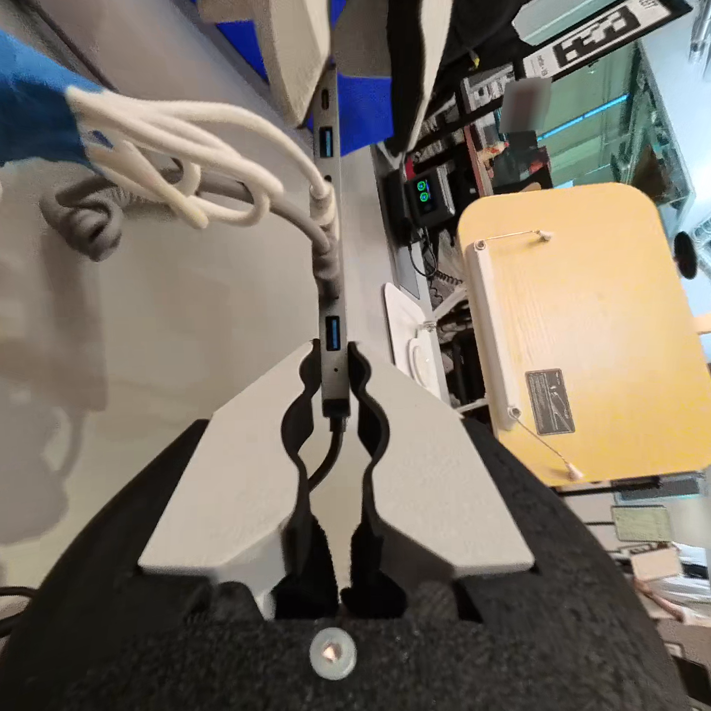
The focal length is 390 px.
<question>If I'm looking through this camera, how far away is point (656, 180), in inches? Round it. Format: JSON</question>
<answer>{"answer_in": 209}</answer>
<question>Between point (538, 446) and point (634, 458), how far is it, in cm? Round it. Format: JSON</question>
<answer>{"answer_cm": 10}</answer>
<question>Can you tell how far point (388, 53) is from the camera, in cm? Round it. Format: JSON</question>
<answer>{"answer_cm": 18}</answer>
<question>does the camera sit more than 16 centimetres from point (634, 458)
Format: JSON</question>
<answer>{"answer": true}</answer>
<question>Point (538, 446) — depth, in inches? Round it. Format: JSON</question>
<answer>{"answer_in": 16}</answer>
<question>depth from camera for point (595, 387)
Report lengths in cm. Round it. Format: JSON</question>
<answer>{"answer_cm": 43}</answer>
